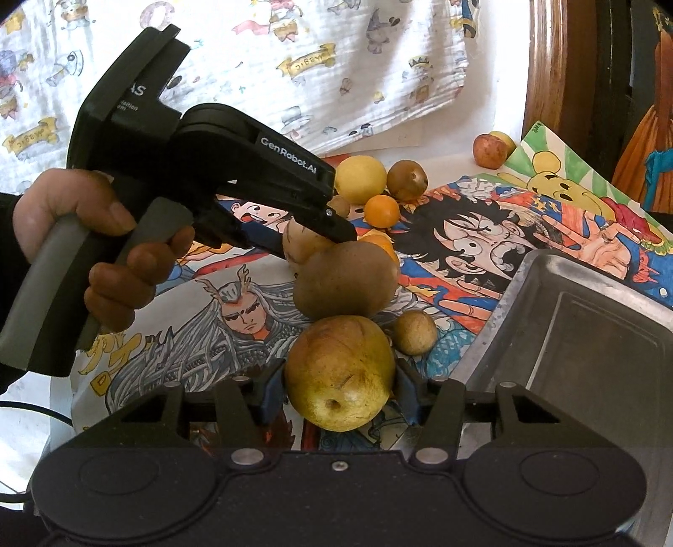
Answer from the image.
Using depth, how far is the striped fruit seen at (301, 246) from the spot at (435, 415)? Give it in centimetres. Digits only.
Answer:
16.5
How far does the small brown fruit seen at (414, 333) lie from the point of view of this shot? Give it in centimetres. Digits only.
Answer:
17.5
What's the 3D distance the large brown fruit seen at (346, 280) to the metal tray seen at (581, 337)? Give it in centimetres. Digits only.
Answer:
18.1
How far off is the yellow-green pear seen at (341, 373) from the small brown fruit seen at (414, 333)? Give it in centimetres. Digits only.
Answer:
7.6
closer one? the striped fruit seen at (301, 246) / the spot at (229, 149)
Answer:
spot at (229, 149)
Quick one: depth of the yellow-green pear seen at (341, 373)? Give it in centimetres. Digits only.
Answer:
11.2
